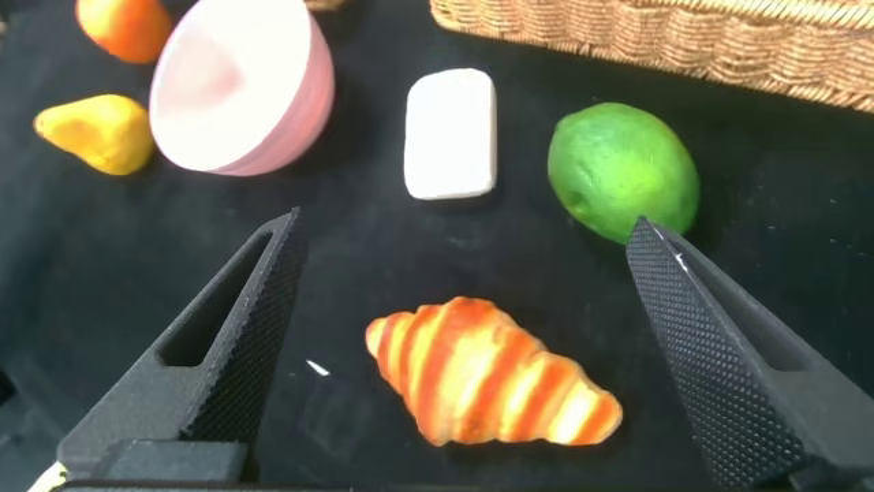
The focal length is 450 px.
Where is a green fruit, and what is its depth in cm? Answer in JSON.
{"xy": [623, 176], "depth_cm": 20.7}
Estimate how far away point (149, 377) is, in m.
0.073
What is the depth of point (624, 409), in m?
0.242
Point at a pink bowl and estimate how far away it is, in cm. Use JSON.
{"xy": [241, 97], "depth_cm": 37.6}
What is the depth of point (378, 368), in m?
0.275
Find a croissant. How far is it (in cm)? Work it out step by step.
Position in the image: (486, 388)
Opposite edges: (494, 306), (494, 439)
Size in the image = 439 - 306 = 133 px
True size ≈ 7.3 cm
Distance = focal length × true size / size in the image = 450 × 7.3 / 133 = 24.7 cm
